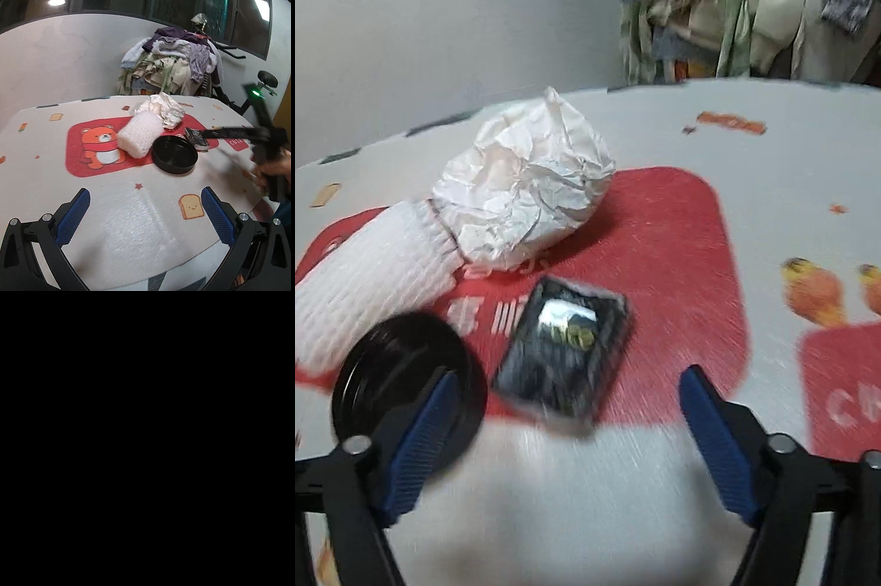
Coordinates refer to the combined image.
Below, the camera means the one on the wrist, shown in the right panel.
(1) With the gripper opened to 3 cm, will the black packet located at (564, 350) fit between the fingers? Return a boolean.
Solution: False
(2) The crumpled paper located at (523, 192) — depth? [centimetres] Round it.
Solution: 21 cm.
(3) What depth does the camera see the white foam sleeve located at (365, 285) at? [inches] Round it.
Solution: 7 in.
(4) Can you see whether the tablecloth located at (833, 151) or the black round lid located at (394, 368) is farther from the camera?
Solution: The tablecloth.
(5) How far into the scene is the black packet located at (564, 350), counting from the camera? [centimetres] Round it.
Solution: 16 cm.
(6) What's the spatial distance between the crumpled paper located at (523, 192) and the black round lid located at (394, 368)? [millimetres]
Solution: 130 mm.
